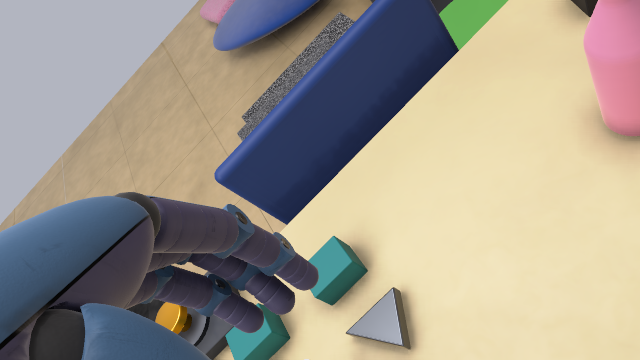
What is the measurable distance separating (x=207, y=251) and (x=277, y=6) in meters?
2.42

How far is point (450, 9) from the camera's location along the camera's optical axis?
1349mm

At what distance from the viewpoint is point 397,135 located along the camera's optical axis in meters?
0.72

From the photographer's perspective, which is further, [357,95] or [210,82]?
[210,82]

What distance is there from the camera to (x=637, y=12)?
0.40 meters

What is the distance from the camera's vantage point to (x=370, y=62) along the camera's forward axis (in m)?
0.73

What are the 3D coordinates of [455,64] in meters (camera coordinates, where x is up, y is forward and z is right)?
(0.179, 0.722, 0.210)

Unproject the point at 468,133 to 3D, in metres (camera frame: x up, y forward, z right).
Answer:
(0.065, 0.651, 0.208)

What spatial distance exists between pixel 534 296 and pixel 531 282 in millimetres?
16

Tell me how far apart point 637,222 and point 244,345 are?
0.50 meters

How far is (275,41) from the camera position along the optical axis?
258.3 centimetres

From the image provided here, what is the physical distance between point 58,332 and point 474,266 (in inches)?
21.31

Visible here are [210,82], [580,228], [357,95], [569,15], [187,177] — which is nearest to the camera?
[580,228]

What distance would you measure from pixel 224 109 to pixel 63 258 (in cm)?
255.7

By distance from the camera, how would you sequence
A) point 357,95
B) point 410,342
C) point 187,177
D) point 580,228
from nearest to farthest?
point 580,228
point 410,342
point 357,95
point 187,177

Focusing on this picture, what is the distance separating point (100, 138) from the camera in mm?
3385

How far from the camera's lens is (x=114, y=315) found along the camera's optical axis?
3.26 inches

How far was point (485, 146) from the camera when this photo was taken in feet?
2.06

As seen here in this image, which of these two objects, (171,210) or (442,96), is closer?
(171,210)

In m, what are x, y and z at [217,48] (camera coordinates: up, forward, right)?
(0.754, 2.669, -0.588)

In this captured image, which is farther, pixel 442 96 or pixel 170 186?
pixel 170 186

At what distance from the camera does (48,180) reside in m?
3.60

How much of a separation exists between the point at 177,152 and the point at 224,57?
26.11 inches
